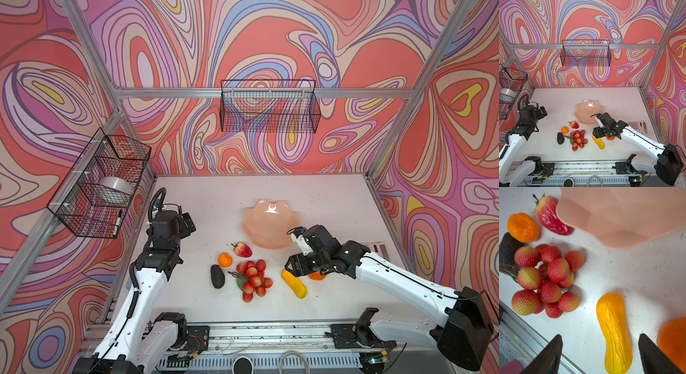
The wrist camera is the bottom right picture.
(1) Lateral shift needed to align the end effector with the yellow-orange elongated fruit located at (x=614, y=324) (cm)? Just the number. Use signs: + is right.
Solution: 2.5
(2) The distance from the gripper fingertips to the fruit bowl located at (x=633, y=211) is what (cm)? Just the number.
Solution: 17.9
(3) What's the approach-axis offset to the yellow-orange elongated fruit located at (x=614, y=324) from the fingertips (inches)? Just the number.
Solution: 2.0
